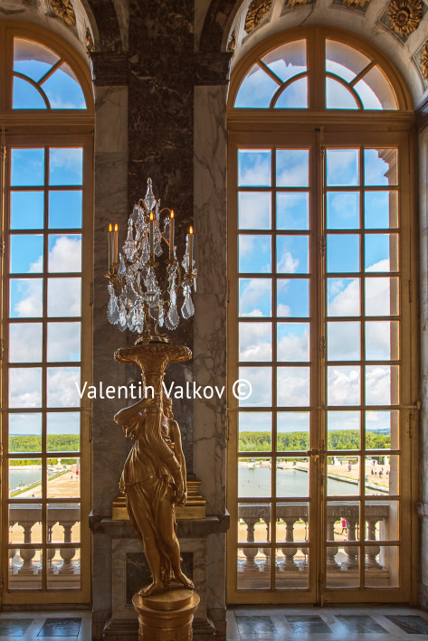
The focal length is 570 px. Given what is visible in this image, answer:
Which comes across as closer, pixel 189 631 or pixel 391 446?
pixel 189 631

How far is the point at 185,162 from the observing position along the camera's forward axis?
4.23 meters

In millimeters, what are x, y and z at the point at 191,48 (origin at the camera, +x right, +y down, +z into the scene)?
(-178, -1927, 4353)

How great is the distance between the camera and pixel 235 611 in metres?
4.37

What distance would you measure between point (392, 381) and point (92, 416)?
103 inches

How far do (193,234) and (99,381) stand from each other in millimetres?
1232

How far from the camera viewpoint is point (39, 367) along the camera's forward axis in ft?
15.3

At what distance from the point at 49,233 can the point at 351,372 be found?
9.29ft

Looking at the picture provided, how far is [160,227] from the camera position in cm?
411

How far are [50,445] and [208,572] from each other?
5.64 ft

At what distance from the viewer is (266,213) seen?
16.6 feet

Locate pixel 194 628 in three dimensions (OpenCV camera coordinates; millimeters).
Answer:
(-124, 2015, 3504)

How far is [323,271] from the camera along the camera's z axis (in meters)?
5.03

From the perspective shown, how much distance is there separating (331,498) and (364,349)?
1.30 meters

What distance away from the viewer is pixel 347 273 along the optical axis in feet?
16.6

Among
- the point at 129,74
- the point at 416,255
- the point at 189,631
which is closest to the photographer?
the point at 189,631

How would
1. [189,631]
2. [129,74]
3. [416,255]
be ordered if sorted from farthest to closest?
[416,255] → [129,74] → [189,631]

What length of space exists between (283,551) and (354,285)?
2.35 m

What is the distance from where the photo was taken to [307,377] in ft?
16.1

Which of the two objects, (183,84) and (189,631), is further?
(183,84)

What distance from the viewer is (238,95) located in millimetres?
5197

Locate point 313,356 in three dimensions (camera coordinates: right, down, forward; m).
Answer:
(0.84, 0.32, 4.95)

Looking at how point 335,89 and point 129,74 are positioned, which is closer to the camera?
point 129,74
